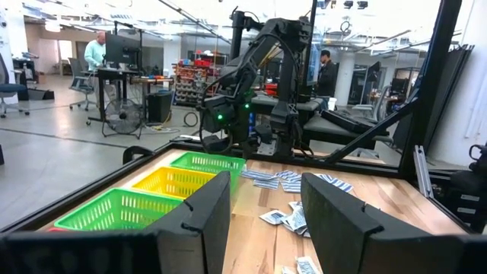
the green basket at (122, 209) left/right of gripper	left
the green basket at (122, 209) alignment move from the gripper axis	20 cm left and 18 cm down
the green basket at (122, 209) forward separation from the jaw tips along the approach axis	22 cm
